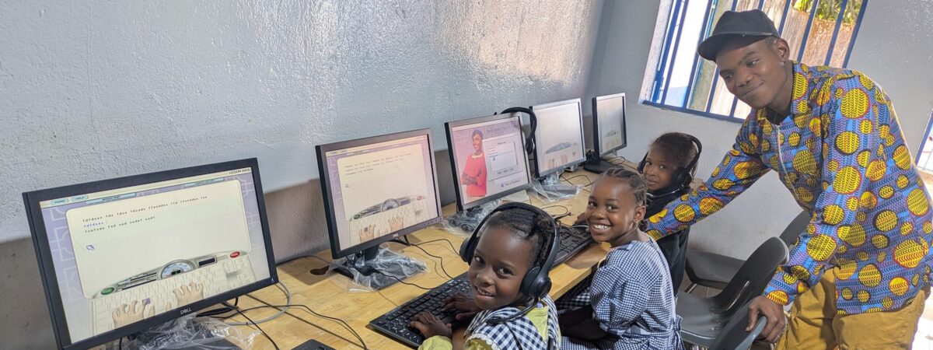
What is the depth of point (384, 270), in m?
1.552
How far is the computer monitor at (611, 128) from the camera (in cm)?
309.2
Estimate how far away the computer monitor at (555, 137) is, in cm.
260.7
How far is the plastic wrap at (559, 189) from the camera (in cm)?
256.2
